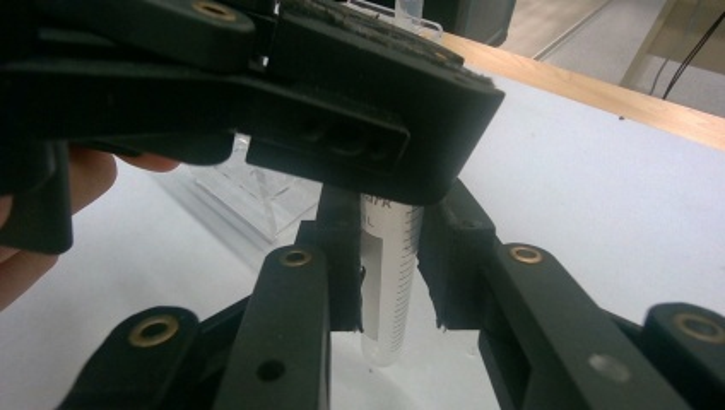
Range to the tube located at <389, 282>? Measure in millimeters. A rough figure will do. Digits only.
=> 111
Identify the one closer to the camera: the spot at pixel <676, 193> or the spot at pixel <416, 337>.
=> spot at pixel <416, 337>
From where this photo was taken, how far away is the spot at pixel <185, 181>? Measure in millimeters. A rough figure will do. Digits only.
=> 240
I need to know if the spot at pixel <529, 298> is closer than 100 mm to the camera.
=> yep
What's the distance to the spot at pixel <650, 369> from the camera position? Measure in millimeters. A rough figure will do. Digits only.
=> 53
